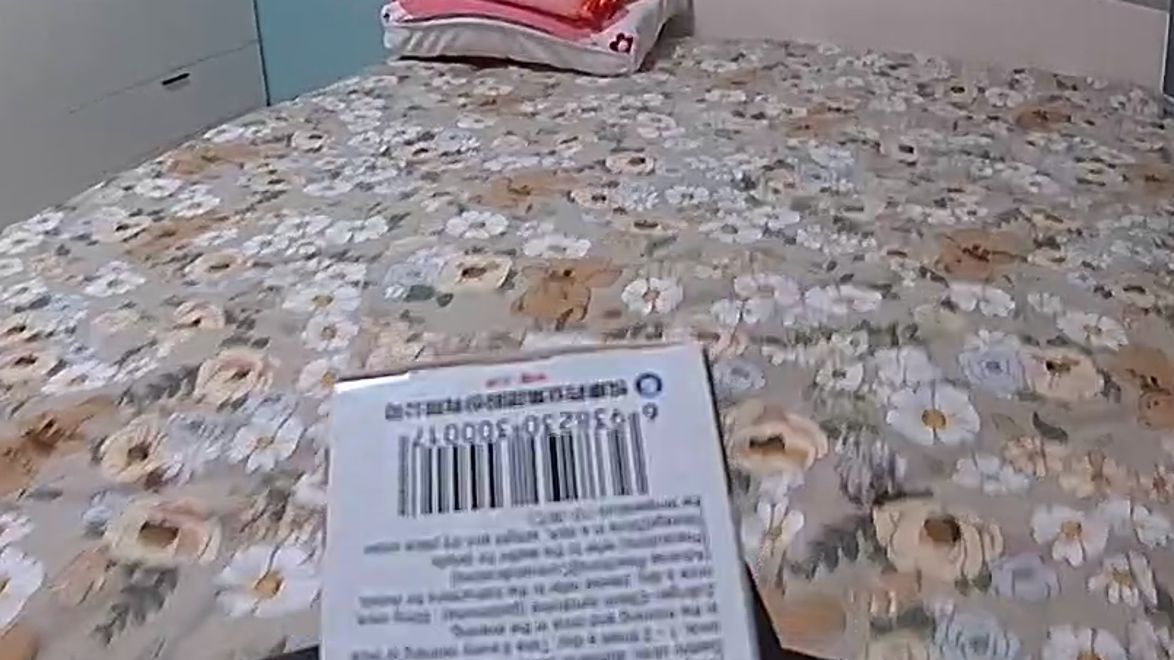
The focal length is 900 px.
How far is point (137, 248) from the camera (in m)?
1.086
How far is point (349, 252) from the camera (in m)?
1.007
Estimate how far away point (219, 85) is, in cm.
257.6
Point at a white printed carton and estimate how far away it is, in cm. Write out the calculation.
Position in the image: (543, 596)
Endpoints: (320, 633), (752, 593)
Size in the image = sqrt((752 - 320)^2 + (633 - 593)^2) = 434 px
Actual size ≈ 4.4 cm
Depth = focal length * actual size / size in the image = 900 * 4.4 / 434 = 9.1 cm
